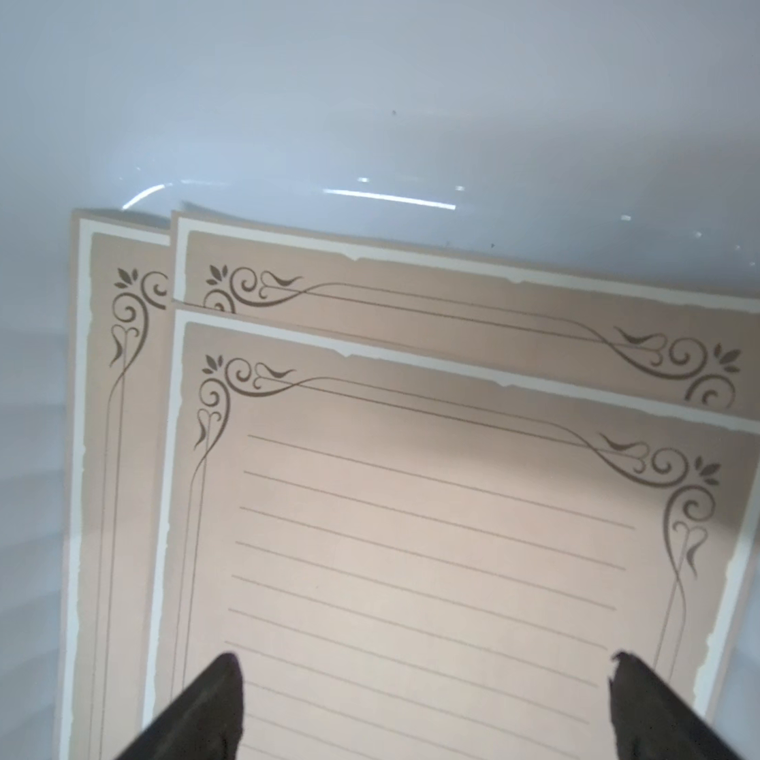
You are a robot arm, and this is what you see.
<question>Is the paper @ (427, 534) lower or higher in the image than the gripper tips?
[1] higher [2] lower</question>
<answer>1</answer>
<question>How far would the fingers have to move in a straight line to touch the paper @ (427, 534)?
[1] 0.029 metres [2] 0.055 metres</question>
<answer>2</answer>
